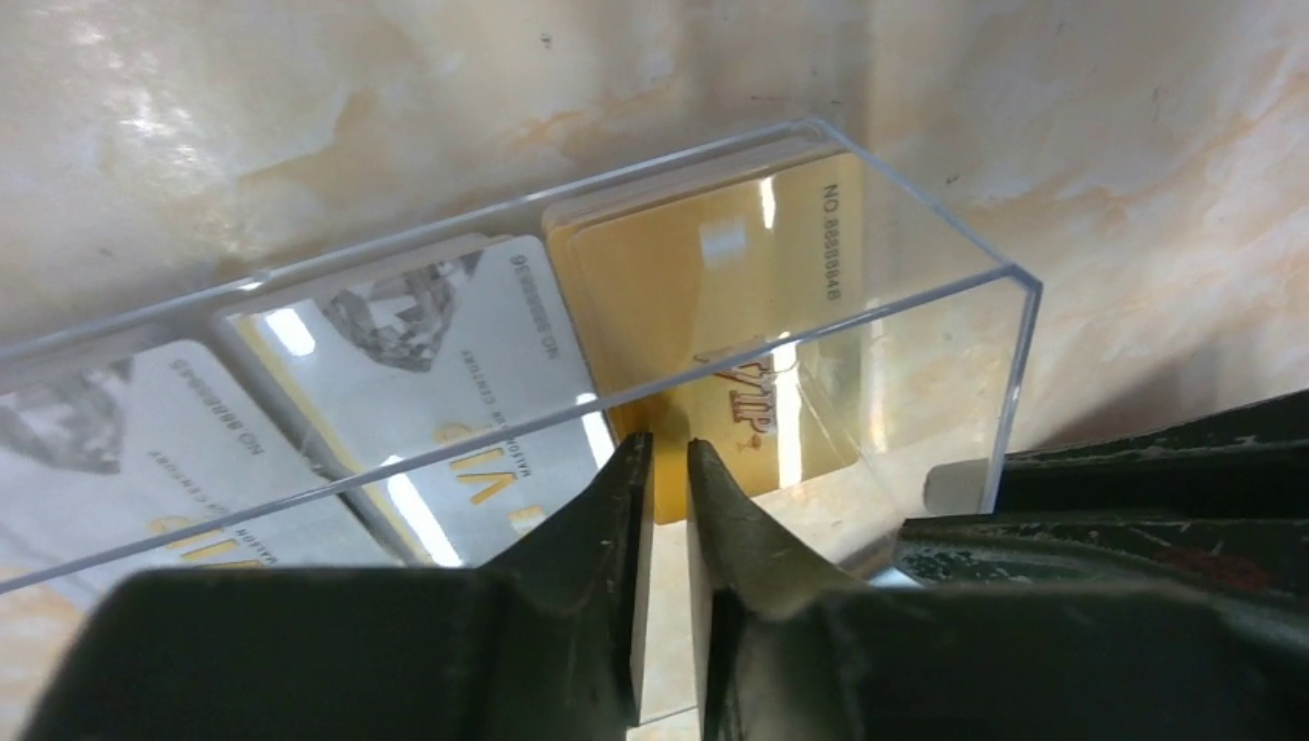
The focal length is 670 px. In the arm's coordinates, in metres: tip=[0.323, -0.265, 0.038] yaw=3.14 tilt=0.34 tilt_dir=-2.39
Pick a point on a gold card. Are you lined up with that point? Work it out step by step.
Gold card: pixel (710, 274)
Where the gripper would land: (659, 441)
Offset right in the image ≈ 0.010 m
Offset up in the image ≈ 0.042 m
Image right, in the arm's axes = (cos(yaw), sin(yaw)) = (cos(3.14), sin(3.14)) = (-1.000, 0.002)
Image up, in the arm's axes = (-sin(yaw), cos(yaw)) = (-0.002, -1.000)
Move = offset right * image right + offset up * image up = 0.010 * (-1.000, 0.002) + 0.042 * (-0.002, -1.000) = (-0.010, -0.042) m
New position = tip + move = (0.323, -0.265) + (-0.010, -0.042) = (0.313, -0.307) m
Length of the move = sqrt((-0.010)^2 + (-0.042)^2) = 0.043 m
Lined up (within 0.02 m)? 0.043 >= 0.02, so no
